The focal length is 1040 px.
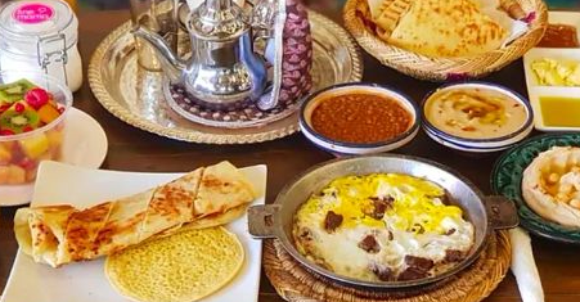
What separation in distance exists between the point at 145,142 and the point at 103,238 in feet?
0.99

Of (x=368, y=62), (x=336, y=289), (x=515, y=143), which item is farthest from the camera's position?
(x=368, y=62)

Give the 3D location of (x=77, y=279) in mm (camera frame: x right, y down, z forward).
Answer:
(-273, 165, 1340)

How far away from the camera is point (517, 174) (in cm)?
150

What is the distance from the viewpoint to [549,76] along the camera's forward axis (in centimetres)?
177

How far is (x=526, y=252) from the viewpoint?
1374mm

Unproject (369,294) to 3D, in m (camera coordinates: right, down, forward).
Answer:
(0.10, 0.18, 1.31)

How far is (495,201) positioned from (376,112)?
0.97 ft

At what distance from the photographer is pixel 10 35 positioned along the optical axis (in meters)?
1.64

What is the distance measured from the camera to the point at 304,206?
1422 millimetres

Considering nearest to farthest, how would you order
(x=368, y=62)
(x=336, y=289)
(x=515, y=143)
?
1. (x=336, y=289)
2. (x=515, y=143)
3. (x=368, y=62)

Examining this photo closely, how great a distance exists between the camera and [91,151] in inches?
62.6

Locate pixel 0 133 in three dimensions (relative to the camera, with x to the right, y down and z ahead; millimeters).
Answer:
(-413, -26, 1479)

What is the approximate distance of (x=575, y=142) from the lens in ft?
5.15

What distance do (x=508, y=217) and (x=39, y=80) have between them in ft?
2.45

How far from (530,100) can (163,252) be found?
69 cm

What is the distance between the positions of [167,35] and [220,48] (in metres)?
0.21

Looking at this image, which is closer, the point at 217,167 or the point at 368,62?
the point at 217,167

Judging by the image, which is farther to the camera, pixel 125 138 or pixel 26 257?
pixel 125 138

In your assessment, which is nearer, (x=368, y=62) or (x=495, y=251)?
(x=495, y=251)

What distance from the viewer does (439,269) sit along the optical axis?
1.31m

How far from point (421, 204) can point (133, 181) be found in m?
0.42

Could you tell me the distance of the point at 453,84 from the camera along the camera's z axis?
1.68 metres
